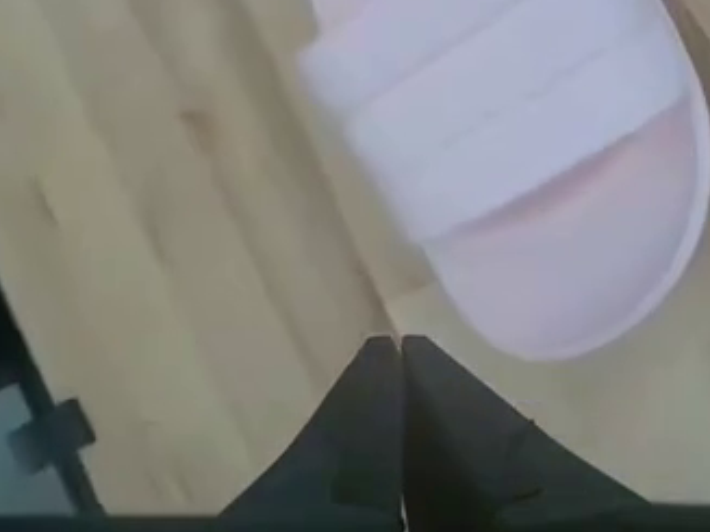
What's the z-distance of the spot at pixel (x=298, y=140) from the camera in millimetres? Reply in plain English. That's 284 millimetres.
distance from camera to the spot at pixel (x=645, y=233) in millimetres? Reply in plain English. It's roughly 213 millimetres from the lens.
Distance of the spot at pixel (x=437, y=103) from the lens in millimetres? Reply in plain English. I'd say 200 millimetres.
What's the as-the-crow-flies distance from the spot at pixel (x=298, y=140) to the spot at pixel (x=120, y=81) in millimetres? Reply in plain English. My estimate is 96 millimetres.
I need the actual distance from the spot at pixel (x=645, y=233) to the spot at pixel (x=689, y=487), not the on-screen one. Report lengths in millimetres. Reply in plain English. Approximately 95 millimetres.
